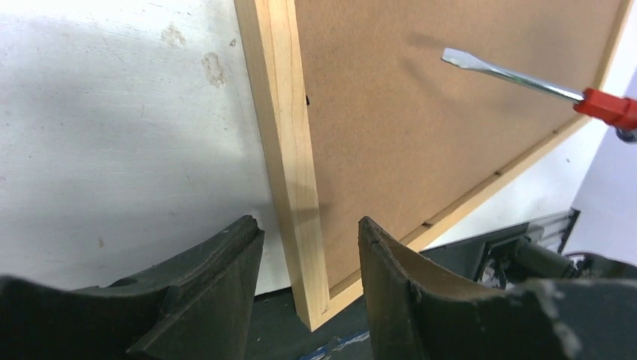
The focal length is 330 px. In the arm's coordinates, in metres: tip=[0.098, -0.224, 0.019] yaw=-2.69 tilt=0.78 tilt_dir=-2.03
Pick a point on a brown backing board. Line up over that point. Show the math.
Brown backing board: at (418, 133)
Going straight down, the gripper lands at: (302, 219)
Offset right in the image ≈ 0.094 m
Offset up in the image ≈ 0.022 m
Image right, in the arm's axes = (cos(yaw), sin(yaw)) = (cos(-2.69), sin(-2.69)) = (-0.900, -0.436)
Image up, in the arm's axes = (-sin(yaw), cos(yaw)) = (0.436, -0.900)
Move = offset right * image right + offset up * image up = 0.094 * (-0.900, -0.436) + 0.022 * (0.436, -0.900) = (-0.075, -0.061) m
New position = tip + move = (0.098, -0.224) + (-0.075, -0.061) = (0.023, -0.285) m
Length of the move = sqrt((-0.075)^2 + (-0.061)^2) = 0.097 m
Lined up before the move (within 0.02 m)? 0.097 >= 0.02, so no
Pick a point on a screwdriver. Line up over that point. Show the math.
Screwdriver: at (614, 109)
Going straight down, the gripper lands at: (302, 219)
Offset right in the image ≈ 0.104 m
Offset up in the image ≈ 0.050 m
Image right, in the arm's axes = (cos(yaw), sin(yaw)) = (cos(-2.69), sin(-2.69)) = (-0.900, -0.436)
Image up, in the arm's axes = (-sin(yaw), cos(yaw)) = (0.436, -0.900)
Move = offset right * image right + offset up * image up = 0.104 * (-0.900, -0.436) + 0.050 * (0.436, -0.900) = (-0.072, -0.090) m
New position = tip + move = (0.098, -0.224) + (-0.072, -0.090) = (0.026, -0.314) m
Length of the move = sqrt((-0.072)^2 + (-0.090)^2) = 0.115 m
Lined up before the move (within 0.02 m)? 0.115 >= 0.02, so no
